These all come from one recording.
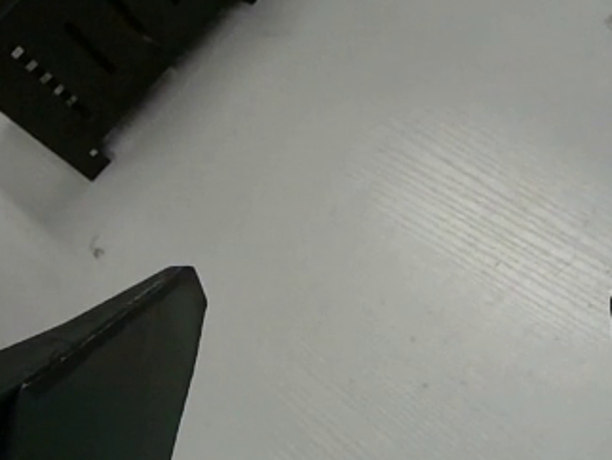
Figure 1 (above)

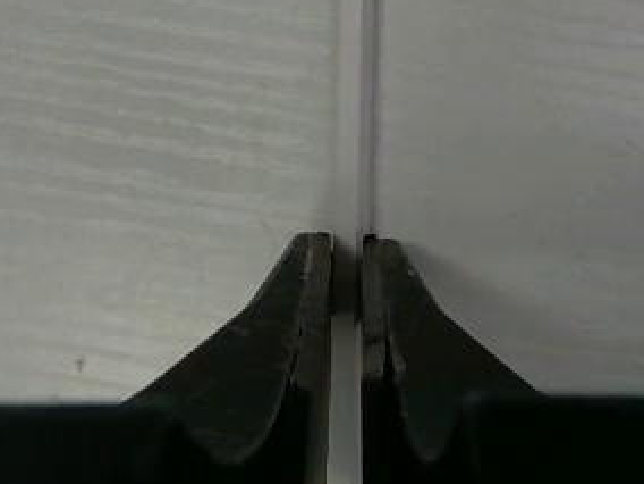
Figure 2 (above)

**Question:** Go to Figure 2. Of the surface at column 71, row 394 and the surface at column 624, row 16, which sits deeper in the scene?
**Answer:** That would be the surface at column 71, row 394.

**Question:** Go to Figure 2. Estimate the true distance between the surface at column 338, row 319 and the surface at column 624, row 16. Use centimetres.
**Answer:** Best guess: 6.8 cm.

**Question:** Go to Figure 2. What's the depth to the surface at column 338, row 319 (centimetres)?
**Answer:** 15.5 cm or so.

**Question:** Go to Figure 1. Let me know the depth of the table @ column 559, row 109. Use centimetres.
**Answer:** It's roughly 41.9 cm from the lens.

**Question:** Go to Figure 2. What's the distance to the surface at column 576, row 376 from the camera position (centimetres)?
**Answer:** That's 15.4 cm.

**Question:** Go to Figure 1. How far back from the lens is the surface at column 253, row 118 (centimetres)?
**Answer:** The depth is 49.8 cm.

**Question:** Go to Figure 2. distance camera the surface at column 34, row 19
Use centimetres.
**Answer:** Around 14.9 cm.

